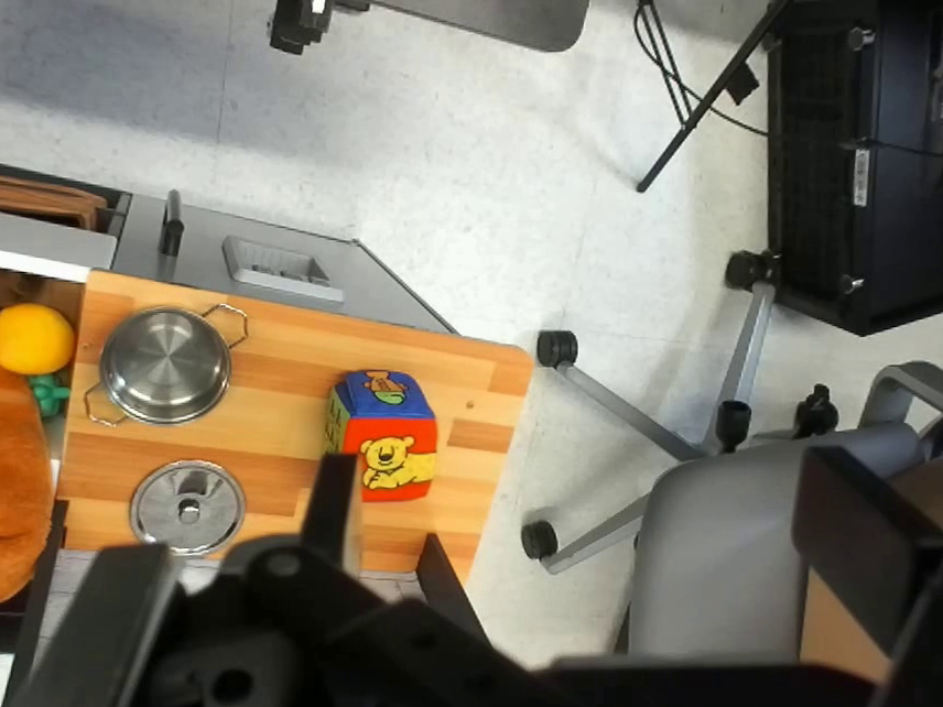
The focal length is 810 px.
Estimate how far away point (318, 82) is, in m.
1.229
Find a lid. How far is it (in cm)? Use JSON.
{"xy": [188, 506], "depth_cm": 70.9}
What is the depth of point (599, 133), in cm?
142.4
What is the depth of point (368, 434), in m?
0.619
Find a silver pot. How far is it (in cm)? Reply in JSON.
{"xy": [166, 366], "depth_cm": 62.9}
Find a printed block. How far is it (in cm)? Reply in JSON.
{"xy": [386, 434], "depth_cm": 62.4}
